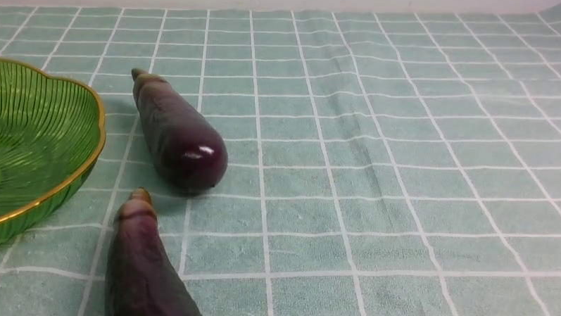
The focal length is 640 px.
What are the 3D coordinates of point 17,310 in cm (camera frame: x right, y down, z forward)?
(-13.2, 7.6, 31.3)

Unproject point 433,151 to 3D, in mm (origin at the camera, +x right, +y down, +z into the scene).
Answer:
(113, -4, 479)

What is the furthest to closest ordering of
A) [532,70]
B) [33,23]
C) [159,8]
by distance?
[159,8]
[33,23]
[532,70]

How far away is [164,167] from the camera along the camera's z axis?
1.309 ft

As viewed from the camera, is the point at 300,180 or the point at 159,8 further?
the point at 159,8

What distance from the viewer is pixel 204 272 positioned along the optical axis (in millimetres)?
350

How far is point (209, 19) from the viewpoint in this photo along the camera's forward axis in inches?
28.49

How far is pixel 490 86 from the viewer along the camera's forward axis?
0.591m

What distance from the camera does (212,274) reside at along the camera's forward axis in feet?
1.142

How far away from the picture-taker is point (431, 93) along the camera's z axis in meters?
0.570

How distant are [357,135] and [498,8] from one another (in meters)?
0.380

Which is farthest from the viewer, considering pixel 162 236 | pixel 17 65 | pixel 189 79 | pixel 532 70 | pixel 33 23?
pixel 33 23

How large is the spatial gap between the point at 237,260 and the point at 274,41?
360 mm

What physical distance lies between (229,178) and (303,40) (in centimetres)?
28.0

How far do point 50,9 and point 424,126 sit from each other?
1.494 ft

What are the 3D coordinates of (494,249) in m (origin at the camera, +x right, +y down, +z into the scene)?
(0.126, 0.054, 0.379)

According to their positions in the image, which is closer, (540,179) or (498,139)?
(540,179)

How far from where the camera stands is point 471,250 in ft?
1.236

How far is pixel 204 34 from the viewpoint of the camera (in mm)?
682

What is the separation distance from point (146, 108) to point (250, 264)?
0.521 ft

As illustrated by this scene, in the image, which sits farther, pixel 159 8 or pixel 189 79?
pixel 159 8

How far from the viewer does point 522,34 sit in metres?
0.712

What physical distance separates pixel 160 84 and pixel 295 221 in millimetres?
163
